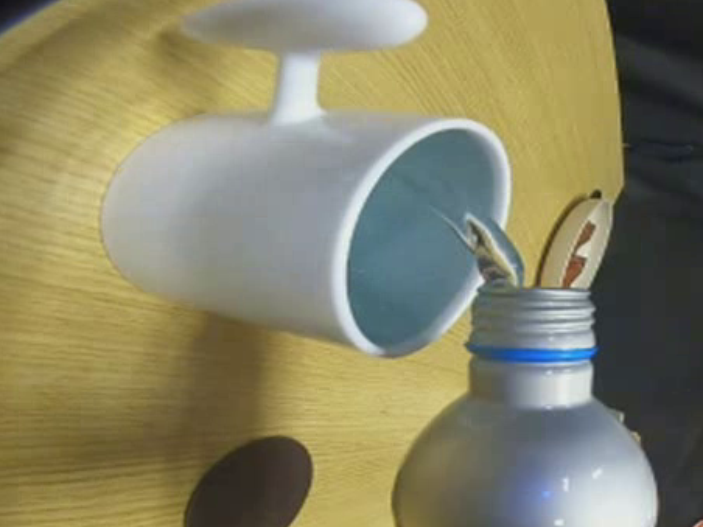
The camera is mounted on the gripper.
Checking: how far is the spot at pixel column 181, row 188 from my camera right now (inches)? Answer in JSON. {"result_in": 4.7}
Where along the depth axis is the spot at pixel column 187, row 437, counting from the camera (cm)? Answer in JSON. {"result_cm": 20.1}
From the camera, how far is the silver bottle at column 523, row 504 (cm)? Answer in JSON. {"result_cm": 7.7}
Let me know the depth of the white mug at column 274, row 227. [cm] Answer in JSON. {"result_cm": 10.3}
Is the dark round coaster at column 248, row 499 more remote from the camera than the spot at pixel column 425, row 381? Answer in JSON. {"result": false}
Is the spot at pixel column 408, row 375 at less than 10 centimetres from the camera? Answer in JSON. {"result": false}
